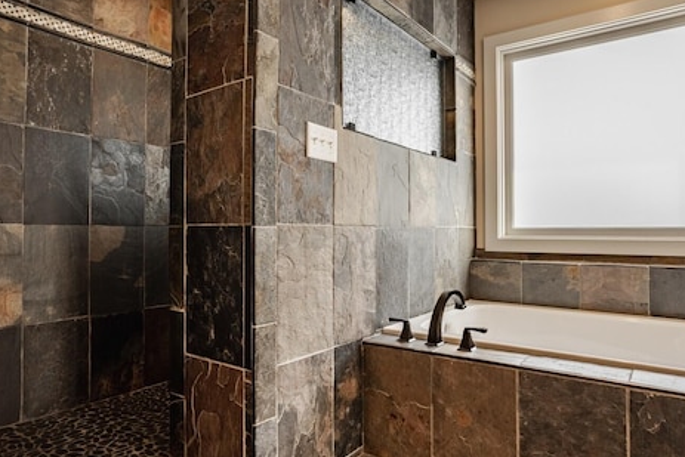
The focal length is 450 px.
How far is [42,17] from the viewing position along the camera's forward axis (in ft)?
7.22

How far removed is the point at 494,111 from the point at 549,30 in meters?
0.54

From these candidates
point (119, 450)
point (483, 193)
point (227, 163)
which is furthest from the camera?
point (483, 193)

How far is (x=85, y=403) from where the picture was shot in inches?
93.9

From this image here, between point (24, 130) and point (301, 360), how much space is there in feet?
5.79

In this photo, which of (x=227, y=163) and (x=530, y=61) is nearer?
(x=227, y=163)

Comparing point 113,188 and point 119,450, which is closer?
point 119,450

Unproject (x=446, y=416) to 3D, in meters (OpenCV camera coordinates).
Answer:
(0.39, 0.72, 1.75)

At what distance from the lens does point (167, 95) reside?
285cm

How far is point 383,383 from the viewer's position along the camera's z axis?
6.28 feet

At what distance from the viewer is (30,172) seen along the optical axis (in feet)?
7.07

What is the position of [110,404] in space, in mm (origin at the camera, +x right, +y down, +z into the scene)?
(-1270, 961, 2405)

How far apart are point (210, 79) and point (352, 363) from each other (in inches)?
49.7

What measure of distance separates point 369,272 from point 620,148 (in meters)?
1.73

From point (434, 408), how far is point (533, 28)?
2.34 meters

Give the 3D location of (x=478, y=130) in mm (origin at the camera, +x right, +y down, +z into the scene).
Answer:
(907, -655, 3077)

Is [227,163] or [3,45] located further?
[3,45]

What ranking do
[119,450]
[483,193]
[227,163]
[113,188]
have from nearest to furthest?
[227,163]
[119,450]
[113,188]
[483,193]

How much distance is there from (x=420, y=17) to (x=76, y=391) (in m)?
2.73

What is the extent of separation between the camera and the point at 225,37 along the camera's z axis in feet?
5.08

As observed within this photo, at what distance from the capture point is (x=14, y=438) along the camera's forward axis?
197cm

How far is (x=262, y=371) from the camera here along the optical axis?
1.49 meters

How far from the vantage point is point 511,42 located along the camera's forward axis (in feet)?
9.57
